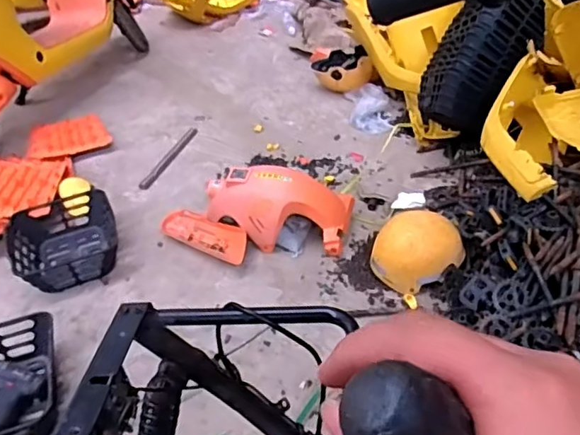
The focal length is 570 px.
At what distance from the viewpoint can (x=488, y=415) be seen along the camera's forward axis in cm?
16.0

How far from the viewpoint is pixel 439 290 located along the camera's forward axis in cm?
153.2

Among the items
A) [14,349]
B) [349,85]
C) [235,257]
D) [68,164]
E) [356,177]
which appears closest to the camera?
[14,349]

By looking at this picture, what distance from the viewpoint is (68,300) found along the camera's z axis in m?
1.721

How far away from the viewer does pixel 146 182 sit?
223.9 cm

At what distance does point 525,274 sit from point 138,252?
118.2 cm

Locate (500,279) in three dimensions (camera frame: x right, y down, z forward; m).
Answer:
(0.533, 0.156, 1.387)

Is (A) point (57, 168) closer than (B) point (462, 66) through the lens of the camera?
No

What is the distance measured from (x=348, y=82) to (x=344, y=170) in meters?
0.649

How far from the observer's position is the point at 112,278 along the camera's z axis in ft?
5.860

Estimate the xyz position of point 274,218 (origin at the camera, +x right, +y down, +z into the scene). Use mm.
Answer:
(-43, 4, 1694)

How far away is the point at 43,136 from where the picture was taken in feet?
8.479

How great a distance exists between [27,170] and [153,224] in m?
0.596

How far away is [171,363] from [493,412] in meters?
0.596

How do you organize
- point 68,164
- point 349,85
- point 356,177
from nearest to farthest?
point 356,177 → point 68,164 → point 349,85

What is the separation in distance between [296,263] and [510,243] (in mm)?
640

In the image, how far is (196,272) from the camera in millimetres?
1767

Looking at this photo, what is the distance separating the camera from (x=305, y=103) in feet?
8.826

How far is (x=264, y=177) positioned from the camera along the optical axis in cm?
169.5

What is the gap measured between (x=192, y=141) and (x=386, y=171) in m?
0.865

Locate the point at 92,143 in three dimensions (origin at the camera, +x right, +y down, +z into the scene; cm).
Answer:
(-80.7, -30.6, 244.6)

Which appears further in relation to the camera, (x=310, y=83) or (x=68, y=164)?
(x=310, y=83)
